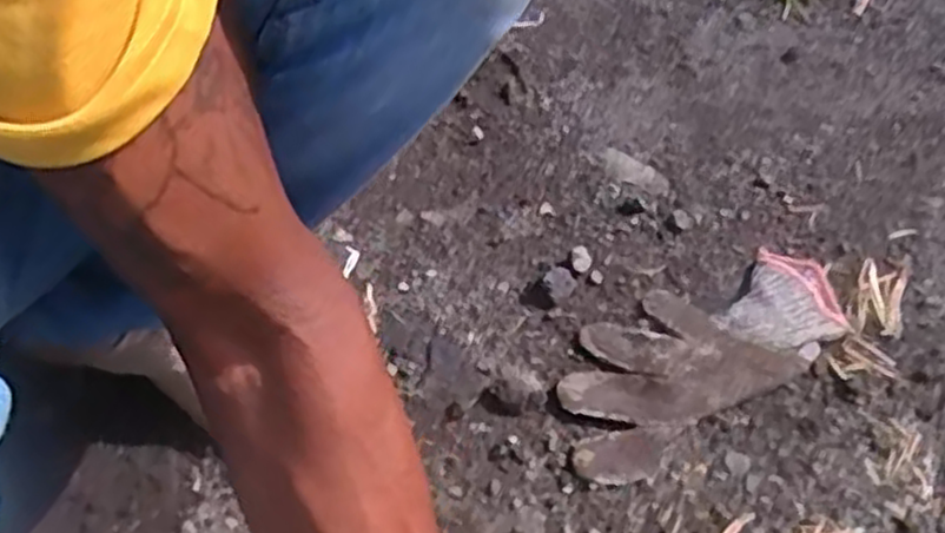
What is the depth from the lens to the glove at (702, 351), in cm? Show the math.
Opposite edges: (571, 453), (842, 309)
Real size across the line of sight ≈ 21.6 cm
Size in pixels = √((842 − 571)² + (453 − 309)²) = 307 px
Focal length ≈ 870 px
Depth = focal length × real size ÷ size in pixels = 870 × 21.6 ÷ 307 = 61.2 cm
